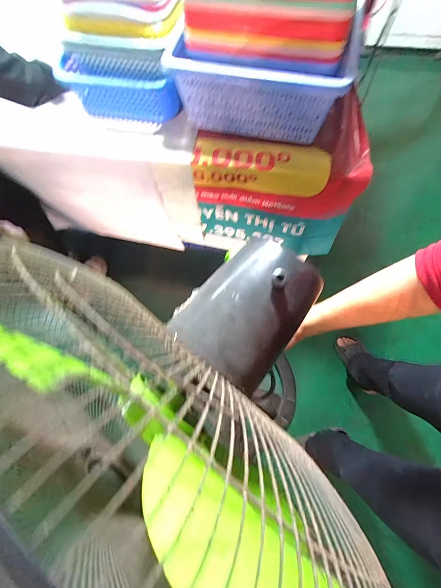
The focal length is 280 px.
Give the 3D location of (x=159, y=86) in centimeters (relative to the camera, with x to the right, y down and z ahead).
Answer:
(-13.6, -45.9, 62.2)

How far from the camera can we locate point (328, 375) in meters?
1.172

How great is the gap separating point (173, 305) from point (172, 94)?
3.703 ft

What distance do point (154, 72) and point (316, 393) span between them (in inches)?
46.26

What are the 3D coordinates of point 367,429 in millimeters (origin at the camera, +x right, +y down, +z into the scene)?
(570, 523, 1090)

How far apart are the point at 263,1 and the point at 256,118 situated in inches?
7.36

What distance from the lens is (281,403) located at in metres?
1.107

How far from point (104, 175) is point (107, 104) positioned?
16.9 centimetres

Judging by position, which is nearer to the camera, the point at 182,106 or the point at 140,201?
the point at 182,106

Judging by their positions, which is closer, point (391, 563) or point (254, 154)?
point (254, 154)

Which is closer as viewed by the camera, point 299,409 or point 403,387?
point 403,387

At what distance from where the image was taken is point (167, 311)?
161.2 centimetres

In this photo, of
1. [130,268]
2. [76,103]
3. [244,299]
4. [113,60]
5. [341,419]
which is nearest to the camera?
[244,299]

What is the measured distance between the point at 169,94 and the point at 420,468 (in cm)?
93.9

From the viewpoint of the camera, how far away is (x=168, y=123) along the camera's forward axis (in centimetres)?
70.1

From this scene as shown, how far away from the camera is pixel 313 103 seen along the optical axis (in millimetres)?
567

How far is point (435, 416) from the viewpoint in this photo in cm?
56.0

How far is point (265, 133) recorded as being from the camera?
665mm

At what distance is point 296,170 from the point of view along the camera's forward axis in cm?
65.6

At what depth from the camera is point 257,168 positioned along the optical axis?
2.158 feet

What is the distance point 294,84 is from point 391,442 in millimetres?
1433

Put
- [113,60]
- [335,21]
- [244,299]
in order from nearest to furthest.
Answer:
1. [244,299]
2. [335,21]
3. [113,60]

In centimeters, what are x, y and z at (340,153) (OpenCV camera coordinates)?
(28.4, -33.4, 66.8)
